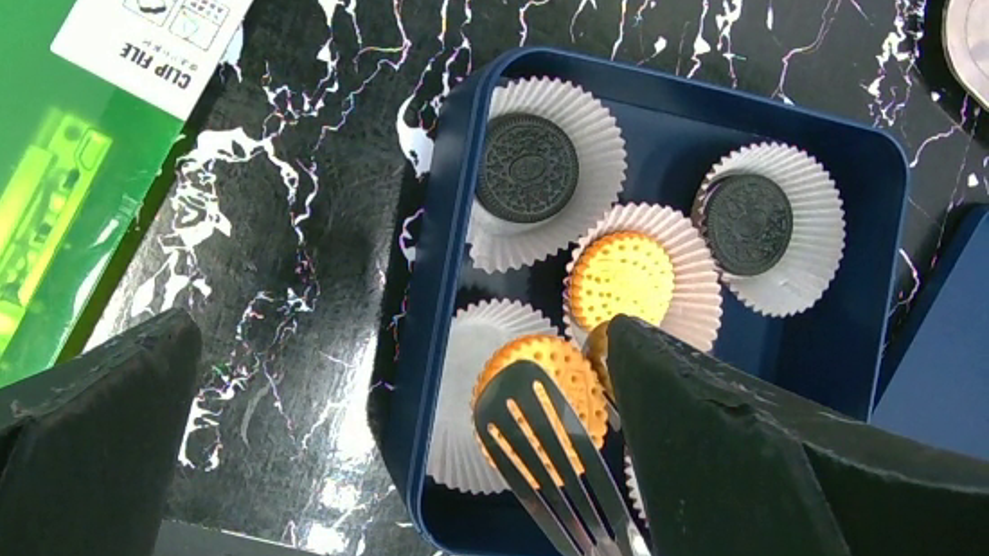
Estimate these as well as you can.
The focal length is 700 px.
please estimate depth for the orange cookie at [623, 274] The camera is 30.0 centimetres from the orange cookie at [623, 274].
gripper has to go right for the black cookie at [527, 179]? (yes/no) yes
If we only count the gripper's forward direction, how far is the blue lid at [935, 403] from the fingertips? The blue lid at [935, 403]: 8.7 centimetres.
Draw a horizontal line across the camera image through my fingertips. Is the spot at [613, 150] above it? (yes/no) Yes.
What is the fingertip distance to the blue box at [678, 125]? 21.9 centimetres, roughly.
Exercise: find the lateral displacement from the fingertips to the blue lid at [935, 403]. From here, 26.9 centimetres to the right.
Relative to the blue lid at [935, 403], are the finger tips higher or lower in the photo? In the photo, the finger tips appear higher than the blue lid at [935, 403].
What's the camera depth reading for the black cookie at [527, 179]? Estimated at 29.2 centimetres.
